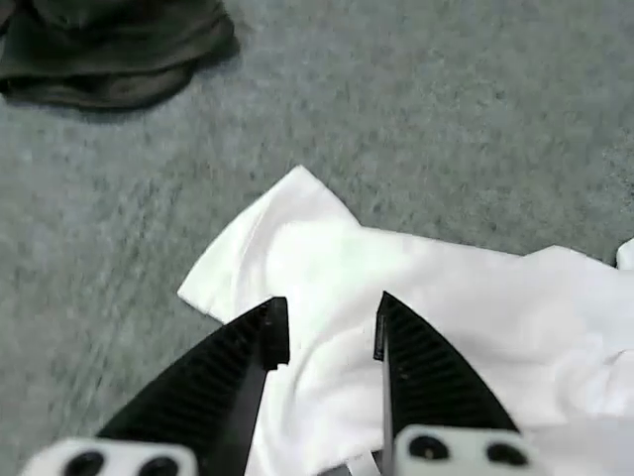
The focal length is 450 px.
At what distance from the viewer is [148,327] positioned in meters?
0.23

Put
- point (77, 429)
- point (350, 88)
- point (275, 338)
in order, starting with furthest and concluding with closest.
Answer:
point (350, 88), point (77, 429), point (275, 338)

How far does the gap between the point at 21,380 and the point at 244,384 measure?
0.17m

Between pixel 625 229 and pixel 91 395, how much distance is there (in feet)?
1.10

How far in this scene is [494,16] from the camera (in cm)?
34.8

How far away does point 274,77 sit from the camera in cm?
29.6

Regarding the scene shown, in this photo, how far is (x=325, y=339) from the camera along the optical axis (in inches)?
9.41

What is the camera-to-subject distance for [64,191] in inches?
9.80

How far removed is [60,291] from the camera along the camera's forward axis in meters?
0.23

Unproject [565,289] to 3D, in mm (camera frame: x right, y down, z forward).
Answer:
(152, 32, 264)

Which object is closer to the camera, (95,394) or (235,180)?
(95,394)

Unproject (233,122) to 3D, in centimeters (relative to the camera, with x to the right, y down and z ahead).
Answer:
(-4.4, -6.9, 27.9)

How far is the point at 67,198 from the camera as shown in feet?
0.81

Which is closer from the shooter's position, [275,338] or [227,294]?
[275,338]

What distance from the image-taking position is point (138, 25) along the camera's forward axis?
0.26m

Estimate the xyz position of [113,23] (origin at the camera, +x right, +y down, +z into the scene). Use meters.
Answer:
(-0.108, -0.119, 0.256)

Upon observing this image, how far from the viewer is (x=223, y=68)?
0.29m

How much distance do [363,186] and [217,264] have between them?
10.1 cm

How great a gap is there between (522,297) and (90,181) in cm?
25.4

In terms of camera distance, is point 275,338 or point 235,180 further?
point 235,180

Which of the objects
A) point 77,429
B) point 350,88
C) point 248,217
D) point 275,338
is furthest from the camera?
point 350,88

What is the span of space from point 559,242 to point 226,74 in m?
0.24

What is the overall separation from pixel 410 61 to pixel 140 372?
0.26 meters
